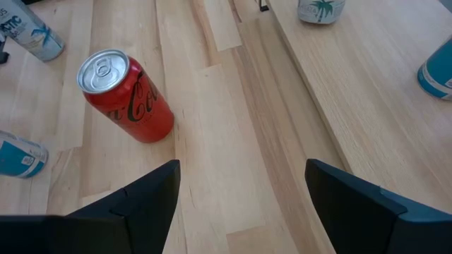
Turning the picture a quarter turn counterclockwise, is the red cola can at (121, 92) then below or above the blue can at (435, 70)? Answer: below
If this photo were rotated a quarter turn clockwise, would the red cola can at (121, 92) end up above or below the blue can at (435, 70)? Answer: above
